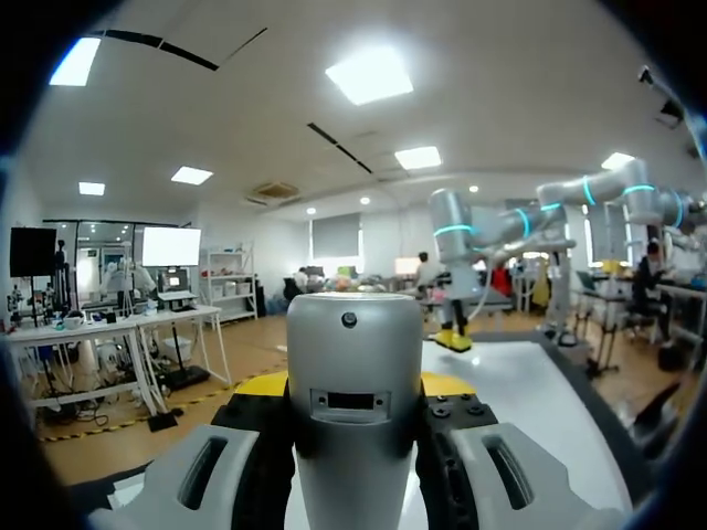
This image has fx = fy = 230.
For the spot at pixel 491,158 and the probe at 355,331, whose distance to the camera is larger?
spot at pixel 491,158
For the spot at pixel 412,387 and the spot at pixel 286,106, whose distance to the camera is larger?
spot at pixel 286,106
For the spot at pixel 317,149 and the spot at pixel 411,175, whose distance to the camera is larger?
spot at pixel 411,175
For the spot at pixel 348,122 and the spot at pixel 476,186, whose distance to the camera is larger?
spot at pixel 476,186
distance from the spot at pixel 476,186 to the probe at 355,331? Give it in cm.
467
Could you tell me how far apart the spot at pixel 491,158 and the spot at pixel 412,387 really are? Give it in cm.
389
